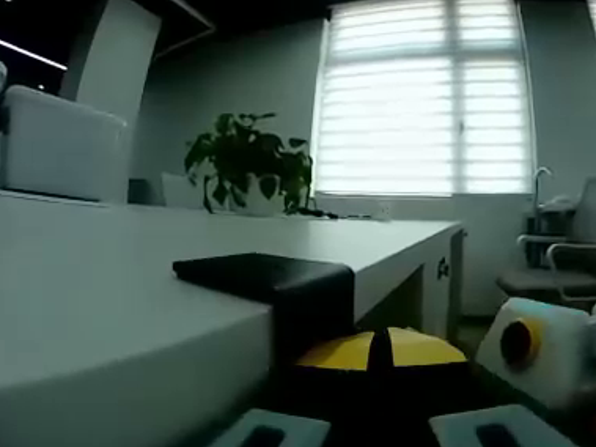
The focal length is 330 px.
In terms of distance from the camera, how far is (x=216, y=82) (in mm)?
3189

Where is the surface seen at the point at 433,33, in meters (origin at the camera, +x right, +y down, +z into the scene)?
(1.023, -1.498, 2.157)

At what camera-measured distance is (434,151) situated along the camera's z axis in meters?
2.174

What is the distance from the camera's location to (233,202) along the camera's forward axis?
103.6 centimetres

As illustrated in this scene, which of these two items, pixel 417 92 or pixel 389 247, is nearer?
pixel 389 247

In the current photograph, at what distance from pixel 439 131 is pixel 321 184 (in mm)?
998

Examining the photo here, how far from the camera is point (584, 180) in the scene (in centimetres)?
160.3

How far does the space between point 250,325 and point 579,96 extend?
2.625 meters

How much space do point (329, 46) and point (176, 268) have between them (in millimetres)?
2946

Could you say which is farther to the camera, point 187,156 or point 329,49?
point 329,49

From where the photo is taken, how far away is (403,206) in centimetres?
227.9

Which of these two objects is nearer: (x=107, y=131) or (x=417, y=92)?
(x=107, y=131)

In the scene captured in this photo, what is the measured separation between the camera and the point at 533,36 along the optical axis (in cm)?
172.8

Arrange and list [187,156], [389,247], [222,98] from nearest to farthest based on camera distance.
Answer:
[389,247]
[187,156]
[222,98]

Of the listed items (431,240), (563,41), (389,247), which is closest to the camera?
(389,247)

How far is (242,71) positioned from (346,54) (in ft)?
3.548

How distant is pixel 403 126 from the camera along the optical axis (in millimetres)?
2288

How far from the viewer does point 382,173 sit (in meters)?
2.365

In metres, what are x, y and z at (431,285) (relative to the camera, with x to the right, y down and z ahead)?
(0.159, 0.080, 0.380)

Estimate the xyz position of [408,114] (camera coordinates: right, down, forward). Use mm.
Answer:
(804, -808, 2267)

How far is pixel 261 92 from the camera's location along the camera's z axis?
9.358ft

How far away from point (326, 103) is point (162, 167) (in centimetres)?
205.6

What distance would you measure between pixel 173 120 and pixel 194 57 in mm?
770
